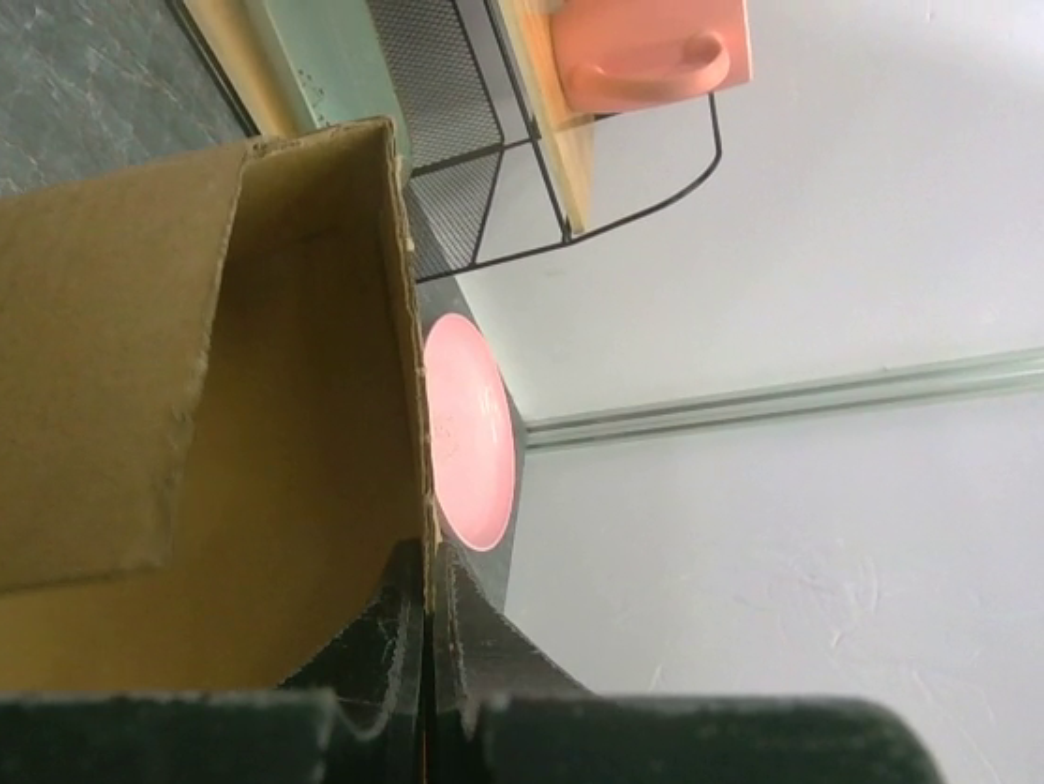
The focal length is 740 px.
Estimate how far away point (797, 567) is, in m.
0.666
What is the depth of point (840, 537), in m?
0.668
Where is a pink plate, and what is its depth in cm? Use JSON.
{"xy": [467, 398], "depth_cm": 66.2}
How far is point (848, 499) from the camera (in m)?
0.688
